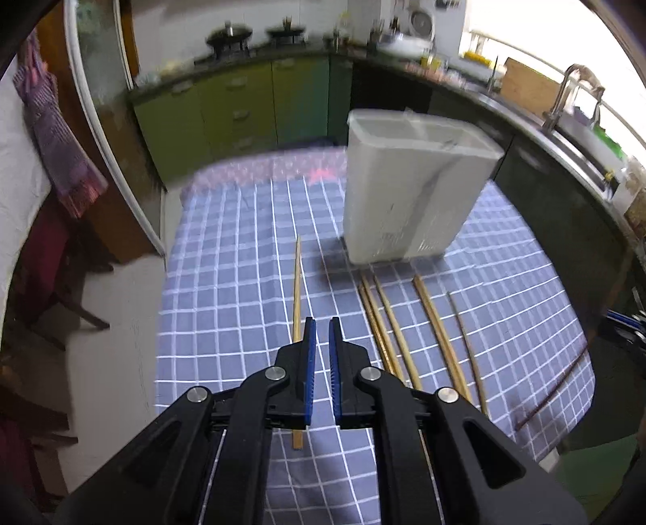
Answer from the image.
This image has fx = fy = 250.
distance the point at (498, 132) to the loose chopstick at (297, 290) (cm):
86.2
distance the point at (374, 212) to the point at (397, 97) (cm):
110.0
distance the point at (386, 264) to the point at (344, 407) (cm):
24.1
